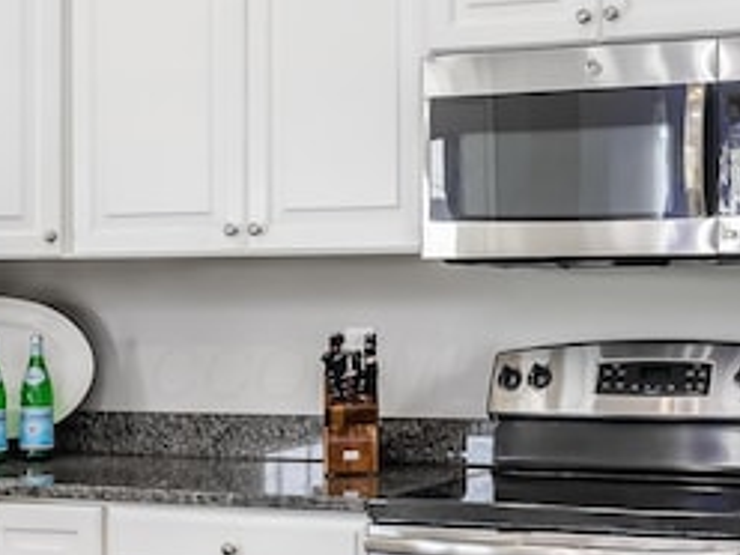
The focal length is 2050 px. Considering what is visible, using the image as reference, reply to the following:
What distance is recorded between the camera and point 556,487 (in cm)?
372

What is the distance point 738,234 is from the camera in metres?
3.44

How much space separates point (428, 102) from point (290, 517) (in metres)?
0.79

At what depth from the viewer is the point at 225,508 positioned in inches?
144

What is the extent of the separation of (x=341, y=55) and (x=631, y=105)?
60 centimetres

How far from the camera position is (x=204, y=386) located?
439cm

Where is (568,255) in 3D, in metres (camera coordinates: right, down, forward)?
(0.35, -0.04, 3.61)

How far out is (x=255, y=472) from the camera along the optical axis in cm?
399

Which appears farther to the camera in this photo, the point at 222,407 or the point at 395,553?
the point at 222,407

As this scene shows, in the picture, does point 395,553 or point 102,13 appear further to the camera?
point 102,13

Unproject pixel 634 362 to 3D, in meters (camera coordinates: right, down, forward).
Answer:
(0.50, 0.16, 3.91)

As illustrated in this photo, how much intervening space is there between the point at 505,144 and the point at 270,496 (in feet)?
2.47

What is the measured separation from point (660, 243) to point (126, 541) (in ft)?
3.64

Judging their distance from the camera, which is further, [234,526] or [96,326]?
[96,326]

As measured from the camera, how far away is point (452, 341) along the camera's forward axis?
4.14 m

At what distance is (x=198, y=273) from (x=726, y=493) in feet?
4.35

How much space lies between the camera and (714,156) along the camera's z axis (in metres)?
3.47

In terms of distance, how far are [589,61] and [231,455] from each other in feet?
4.15

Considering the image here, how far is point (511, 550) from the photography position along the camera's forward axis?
336 centimetres

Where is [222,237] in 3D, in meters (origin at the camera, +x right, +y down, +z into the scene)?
(-0.29, -0.08, 3.97)

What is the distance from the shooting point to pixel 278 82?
392cm
